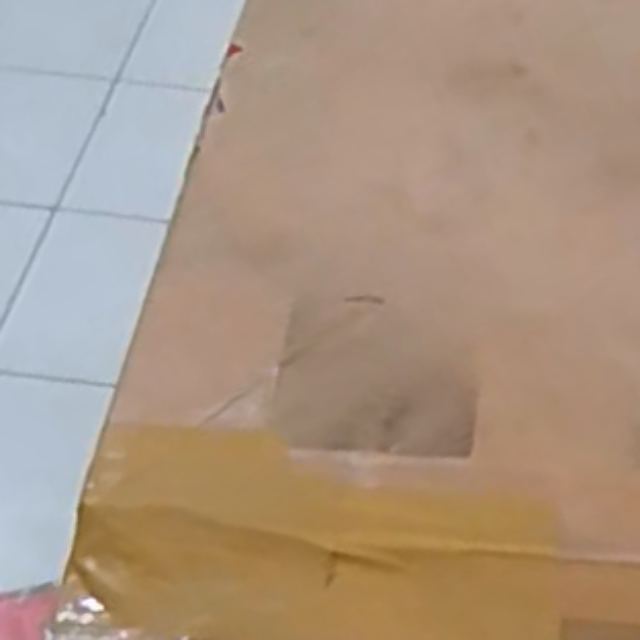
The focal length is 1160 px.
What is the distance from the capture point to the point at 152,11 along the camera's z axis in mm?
2027

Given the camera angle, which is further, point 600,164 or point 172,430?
point 600,164

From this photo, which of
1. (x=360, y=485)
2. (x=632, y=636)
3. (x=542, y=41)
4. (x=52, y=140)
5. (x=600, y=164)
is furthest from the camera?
(x=52, y=140)

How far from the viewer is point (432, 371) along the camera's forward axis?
0.35 metres

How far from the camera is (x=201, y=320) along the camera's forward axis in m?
0.37

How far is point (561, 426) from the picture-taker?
1.094ft

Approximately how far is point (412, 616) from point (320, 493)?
4.5 centimetres

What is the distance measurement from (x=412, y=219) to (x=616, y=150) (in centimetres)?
8.6

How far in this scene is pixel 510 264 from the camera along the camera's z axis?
37.9 cm

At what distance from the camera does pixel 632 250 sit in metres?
0.38

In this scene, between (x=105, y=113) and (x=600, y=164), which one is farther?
(x=105, y=113)

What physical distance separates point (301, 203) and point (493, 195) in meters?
0.07

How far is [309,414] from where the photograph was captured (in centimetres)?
34.4

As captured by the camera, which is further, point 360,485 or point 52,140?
point 52,140

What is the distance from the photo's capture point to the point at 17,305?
1.56 m

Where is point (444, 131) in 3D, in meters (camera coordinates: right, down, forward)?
(0.046, -0.069, 0.423)

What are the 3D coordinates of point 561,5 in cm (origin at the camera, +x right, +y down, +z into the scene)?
(10.0, -13.1, 47.9)

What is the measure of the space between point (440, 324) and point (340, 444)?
5.5 centimetres

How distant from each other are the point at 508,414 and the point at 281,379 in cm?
7.0

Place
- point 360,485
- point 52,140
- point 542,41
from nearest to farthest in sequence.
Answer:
1. point 360,485
2. point 542,41
3. point 52,140

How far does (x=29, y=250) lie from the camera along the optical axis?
1627 millimetres

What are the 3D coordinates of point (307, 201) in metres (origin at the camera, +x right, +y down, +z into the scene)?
(-0.004, -0.041, 0.403)

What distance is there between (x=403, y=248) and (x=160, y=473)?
112mm
